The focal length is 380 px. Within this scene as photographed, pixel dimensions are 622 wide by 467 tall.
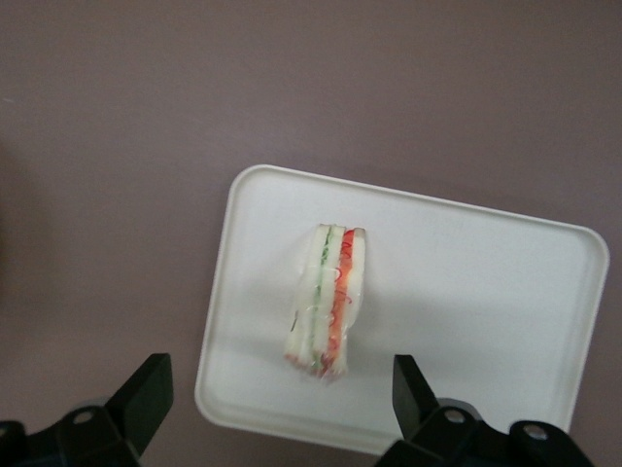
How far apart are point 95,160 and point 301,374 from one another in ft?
0.989

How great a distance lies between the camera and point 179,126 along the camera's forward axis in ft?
1.235

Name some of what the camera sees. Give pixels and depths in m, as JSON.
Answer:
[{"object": "cream tray", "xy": [467, 292], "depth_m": 0.382}, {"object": "sandwich", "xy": [329, 302], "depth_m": 0.315}]

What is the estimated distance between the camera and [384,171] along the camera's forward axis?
37.8cm

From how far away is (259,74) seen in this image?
0.373 m

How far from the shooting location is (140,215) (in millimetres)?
381

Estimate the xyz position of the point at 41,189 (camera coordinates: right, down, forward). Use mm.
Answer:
(-276, -50, 380)

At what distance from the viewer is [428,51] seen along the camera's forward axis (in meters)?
0.371

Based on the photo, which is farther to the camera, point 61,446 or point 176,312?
point 176,312

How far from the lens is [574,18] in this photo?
36.9cm

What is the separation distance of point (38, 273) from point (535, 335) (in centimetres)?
51.3

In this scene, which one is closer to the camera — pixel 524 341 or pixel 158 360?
pixel 158 360

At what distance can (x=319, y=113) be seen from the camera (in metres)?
0.375

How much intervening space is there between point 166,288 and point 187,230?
0.064 m

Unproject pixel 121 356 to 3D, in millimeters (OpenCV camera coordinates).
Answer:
(-199, 122, 389)

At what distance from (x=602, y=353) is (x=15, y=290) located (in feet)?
1.993

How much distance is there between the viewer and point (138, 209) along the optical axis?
38.1cm

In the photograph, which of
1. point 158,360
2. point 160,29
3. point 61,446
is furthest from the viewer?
point 160,29
